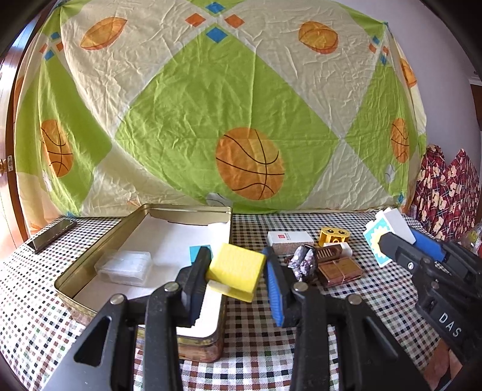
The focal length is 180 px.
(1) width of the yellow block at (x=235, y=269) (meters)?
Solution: Probably around 0.028 meters.
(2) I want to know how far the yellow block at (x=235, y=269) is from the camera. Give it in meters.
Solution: The camera is 0.098 meters from the yellow block at (x=235, y=269).
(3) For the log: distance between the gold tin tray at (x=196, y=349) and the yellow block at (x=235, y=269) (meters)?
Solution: Approximately 0.088 meters.
